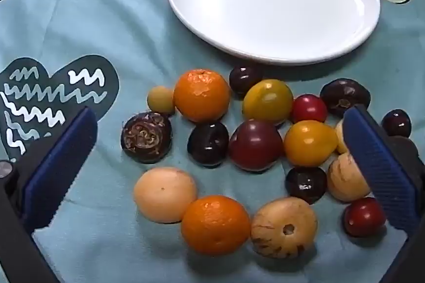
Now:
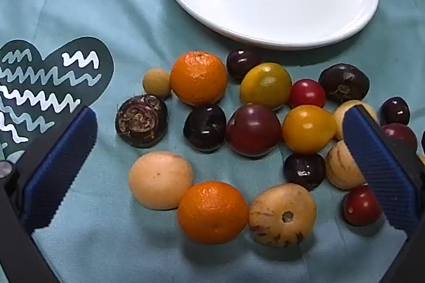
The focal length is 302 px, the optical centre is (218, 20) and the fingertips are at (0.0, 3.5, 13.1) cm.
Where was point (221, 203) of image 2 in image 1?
[223, 217]
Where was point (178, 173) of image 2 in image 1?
[181, 188]
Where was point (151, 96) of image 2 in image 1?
[156, 113]
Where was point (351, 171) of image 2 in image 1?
[351, 184]
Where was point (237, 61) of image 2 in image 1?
[239, 78]
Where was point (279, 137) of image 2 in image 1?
[280, 152]
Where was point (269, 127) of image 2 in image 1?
[271, 142]
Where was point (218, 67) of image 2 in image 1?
[220, 84]
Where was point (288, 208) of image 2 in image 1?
[289, 221]
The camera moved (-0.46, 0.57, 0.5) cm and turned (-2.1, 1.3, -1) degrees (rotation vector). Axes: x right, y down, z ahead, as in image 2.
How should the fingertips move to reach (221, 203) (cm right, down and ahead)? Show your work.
Same point in image 1: (223, 217)
Lens distortion: too large to triangulate
Depth ≈ 15.8 cm
Right of the camera ≈ 0.2 cm
Down from the camera ≈ 11.1 cm
Offset = (right, down, depth) − fingertips = (0.2, 11.1, 15.8) − (0.0, 3.5, 13.1) = (0.2, 7.6, 2.7) cm
Between the fingers? no
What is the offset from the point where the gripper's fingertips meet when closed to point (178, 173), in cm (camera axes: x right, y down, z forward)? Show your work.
Same point in image 1: (181, 188)
Lens distortion: too large to triangulate
Depth ≈ 18.1 cm
Right of the camera ≈ -2.7 cm
Down from the camera ≈ 10.2 cm
Offset = (right, down, depth) − fingertips = (-2.7, 10.2, 18.1) − (0.0, 3.5, 13.1) = (-2.7, 6.7, 5.0) cm
Between the fingers? no
